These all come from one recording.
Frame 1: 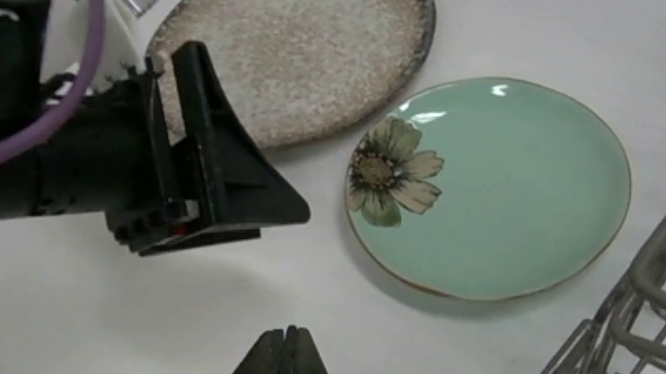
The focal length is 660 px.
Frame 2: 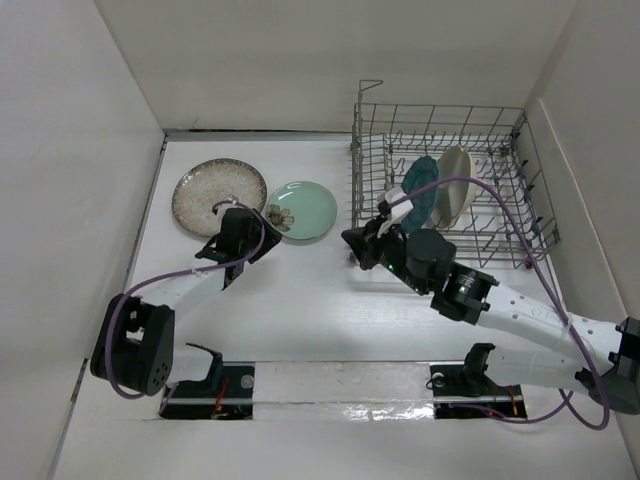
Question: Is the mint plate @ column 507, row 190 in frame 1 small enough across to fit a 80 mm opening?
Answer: no

